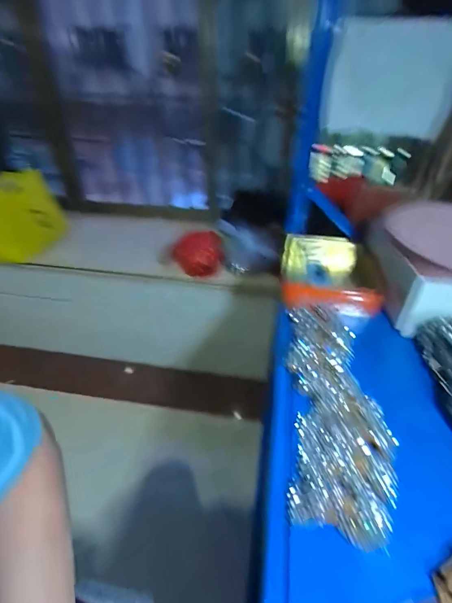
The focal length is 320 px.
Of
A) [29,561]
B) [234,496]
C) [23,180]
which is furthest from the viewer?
[23,180]

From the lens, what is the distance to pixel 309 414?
0.45m

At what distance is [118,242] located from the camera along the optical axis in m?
1.52

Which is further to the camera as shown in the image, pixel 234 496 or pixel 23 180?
pixel 23 180

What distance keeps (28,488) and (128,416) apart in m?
1.09

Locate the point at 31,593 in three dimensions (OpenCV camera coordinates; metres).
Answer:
(-0.136, 0.205, 0.227)

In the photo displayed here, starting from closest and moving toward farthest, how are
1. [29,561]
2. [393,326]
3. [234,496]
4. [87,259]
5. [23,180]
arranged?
[29,561] → [393,326] → [234,496] → [23,180] → [87,259]

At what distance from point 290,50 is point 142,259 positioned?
1016 millimetres

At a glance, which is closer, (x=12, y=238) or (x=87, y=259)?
(x=12, y=238)

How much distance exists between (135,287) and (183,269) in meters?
0.20

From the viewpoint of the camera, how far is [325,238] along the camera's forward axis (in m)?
0.84

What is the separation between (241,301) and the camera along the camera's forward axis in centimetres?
106.9

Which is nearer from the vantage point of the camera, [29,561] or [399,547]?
[29,561]

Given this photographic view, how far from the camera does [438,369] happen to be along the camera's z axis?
1.681 ft

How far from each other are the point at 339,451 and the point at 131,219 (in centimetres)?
135.9

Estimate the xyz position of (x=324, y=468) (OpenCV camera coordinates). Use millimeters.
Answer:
(118, 201, 388)

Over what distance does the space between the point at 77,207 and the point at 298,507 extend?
147.6 centimetres

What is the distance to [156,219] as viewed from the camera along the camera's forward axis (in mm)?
1493

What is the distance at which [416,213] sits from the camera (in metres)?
0.72

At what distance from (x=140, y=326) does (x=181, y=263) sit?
1.151 feet

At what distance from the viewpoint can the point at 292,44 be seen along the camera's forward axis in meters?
1.12

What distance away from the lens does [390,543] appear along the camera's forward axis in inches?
13.15

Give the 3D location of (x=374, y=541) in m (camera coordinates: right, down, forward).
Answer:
(0.152, 0.245, 0.330)
